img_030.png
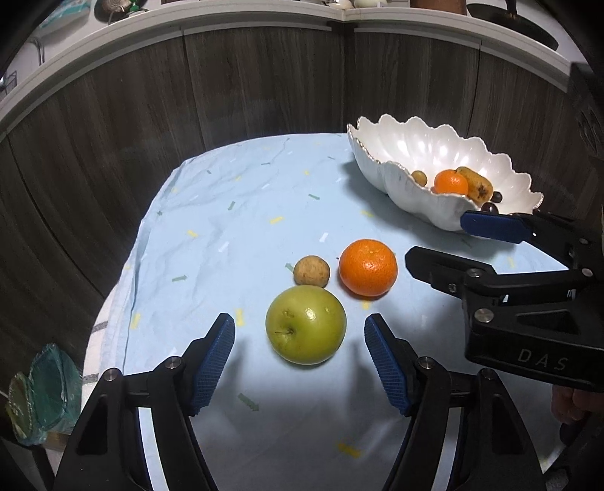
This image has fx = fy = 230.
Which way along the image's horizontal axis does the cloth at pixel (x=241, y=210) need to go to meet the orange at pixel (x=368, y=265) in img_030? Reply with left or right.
right
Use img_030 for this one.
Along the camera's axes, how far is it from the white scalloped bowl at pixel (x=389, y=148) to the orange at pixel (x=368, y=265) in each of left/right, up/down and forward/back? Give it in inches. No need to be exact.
left by 4 inches, down by 7 inches, back by 6 inches
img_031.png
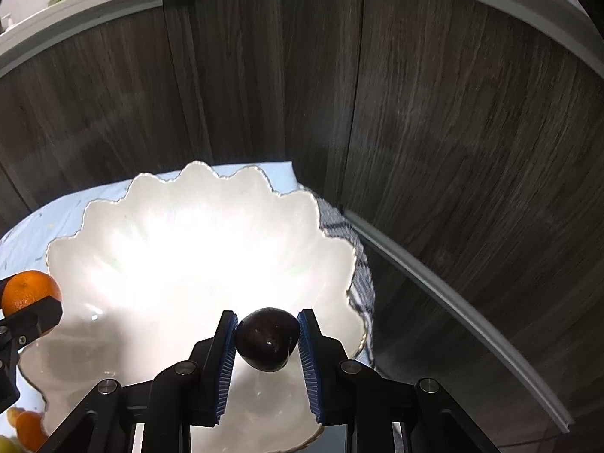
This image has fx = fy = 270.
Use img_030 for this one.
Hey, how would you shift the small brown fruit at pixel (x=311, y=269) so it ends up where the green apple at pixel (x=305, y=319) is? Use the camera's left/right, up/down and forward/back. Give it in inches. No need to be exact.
left by 0 inches, down by 1 inch, back by 2 inches
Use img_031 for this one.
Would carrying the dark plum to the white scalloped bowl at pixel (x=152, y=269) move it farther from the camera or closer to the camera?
farther
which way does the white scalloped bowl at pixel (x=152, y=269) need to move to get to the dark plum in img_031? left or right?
right
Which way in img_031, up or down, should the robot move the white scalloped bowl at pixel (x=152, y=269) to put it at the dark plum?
down
